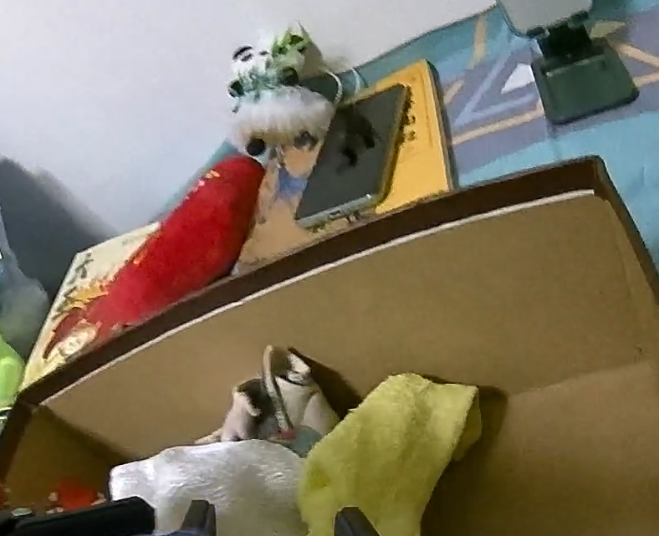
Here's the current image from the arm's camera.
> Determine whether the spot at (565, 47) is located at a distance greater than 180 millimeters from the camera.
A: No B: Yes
B
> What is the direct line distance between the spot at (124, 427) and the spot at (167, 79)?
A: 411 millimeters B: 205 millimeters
A
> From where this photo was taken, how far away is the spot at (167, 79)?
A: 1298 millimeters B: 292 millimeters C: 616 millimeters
C
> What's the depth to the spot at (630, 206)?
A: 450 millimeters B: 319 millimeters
B
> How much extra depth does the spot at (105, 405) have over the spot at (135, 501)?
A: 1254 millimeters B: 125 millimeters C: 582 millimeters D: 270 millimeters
B
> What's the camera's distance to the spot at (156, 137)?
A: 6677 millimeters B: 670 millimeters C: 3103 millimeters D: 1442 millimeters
B
